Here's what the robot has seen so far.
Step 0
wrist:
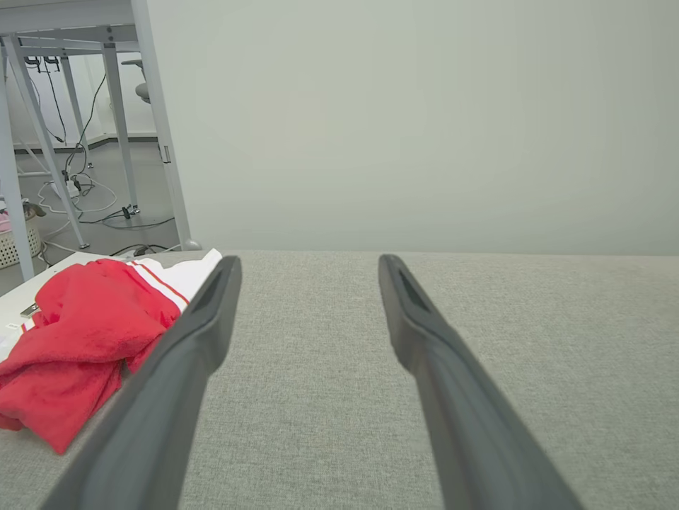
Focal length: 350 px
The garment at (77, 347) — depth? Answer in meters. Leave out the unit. 0.232
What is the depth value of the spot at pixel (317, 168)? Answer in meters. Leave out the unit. 0.663
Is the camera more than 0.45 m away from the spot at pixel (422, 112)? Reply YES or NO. YES
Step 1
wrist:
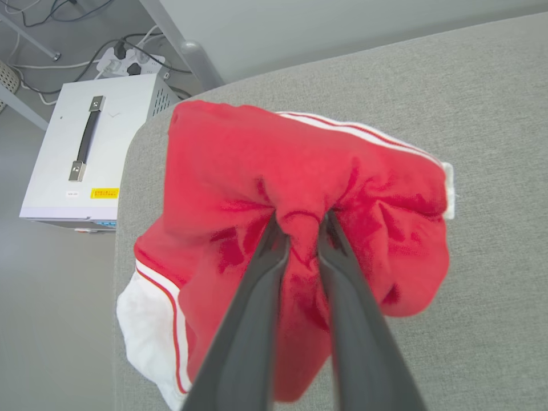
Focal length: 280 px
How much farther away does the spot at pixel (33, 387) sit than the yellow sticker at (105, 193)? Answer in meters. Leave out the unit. 0.161
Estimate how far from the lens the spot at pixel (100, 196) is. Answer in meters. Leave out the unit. 0.568
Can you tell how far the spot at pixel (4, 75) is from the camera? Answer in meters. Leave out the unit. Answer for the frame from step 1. 0.930
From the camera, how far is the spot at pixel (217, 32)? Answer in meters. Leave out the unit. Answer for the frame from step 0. 0.546
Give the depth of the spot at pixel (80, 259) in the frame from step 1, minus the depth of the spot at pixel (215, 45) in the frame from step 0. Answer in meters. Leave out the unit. 0.226
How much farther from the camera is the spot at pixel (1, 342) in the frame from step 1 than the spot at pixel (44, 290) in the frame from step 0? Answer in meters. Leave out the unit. 0.499
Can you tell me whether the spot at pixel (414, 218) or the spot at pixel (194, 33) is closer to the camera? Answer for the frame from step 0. spot at pixel (194, 33)
